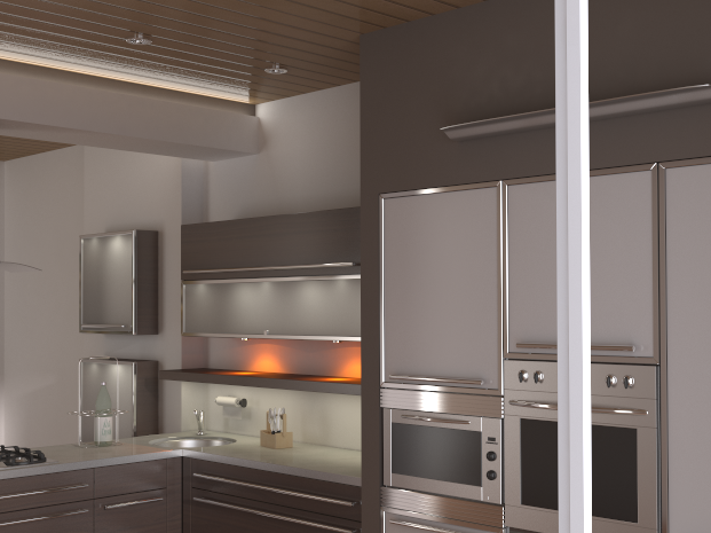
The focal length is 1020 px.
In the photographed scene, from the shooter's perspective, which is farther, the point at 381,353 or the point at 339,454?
the point at 339,454

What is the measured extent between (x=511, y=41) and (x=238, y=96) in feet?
6.79

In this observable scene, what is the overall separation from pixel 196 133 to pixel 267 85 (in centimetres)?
46

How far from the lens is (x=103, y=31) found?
4.06 metres

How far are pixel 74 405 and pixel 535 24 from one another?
14.6 feet

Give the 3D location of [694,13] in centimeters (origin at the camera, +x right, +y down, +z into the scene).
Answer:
(103, -77, 312)

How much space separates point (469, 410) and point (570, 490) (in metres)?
2.25

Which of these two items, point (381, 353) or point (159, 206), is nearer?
point (381, 353)

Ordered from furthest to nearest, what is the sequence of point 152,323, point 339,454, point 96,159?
point 96,159
point 152,323
point 339,454

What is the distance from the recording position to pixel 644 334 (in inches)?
127

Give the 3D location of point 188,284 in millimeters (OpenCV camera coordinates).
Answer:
(-890, 98, 5399)

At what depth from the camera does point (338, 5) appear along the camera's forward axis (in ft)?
12.2

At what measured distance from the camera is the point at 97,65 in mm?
4627

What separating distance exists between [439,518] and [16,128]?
2625mm

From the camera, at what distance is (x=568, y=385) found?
147cm

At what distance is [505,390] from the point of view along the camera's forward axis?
357cm

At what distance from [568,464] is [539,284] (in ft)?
6.77

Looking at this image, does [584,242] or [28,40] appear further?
[28,40]

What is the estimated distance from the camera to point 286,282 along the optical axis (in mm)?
4847

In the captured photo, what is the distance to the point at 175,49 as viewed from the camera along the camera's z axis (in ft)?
14.3

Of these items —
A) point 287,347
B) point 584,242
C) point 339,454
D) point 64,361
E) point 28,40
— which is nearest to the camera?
point 584,242

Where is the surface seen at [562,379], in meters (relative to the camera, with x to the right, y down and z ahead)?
(0.30, 0.17, 1.48)

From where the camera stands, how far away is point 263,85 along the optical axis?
16.6 ft
